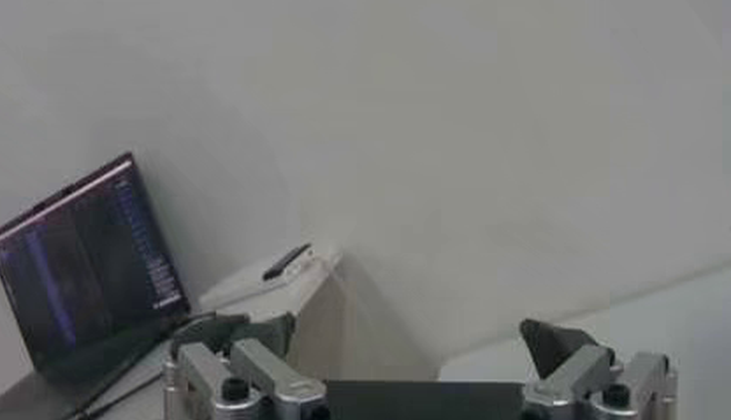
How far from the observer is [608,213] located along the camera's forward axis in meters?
0.685

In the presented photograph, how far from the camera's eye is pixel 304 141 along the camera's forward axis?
2.631 feet

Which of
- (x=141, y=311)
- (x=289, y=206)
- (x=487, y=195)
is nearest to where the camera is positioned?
(x=487, y=195)

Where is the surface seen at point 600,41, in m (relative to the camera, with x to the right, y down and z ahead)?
(0.266, -0.191, 0.640)

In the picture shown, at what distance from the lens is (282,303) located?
70.2 cm

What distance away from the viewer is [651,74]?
0.631m

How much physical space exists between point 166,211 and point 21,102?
0.312 metres

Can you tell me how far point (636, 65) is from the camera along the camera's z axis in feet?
2.079

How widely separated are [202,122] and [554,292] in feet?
1.789

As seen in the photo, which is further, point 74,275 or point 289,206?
point 74,275

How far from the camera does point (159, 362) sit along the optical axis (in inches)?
27.56

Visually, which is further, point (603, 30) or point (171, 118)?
point (171, 118)

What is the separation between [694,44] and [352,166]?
1.418ft

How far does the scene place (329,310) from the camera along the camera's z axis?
853 millimetres

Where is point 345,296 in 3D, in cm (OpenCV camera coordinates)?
(-2.8, 12.3, 83.9)

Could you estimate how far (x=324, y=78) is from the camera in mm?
768

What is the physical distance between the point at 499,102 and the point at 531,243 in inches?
7.11

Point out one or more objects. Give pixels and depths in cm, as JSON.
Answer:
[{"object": "laptop", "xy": [86, 273], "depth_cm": 96.8}]
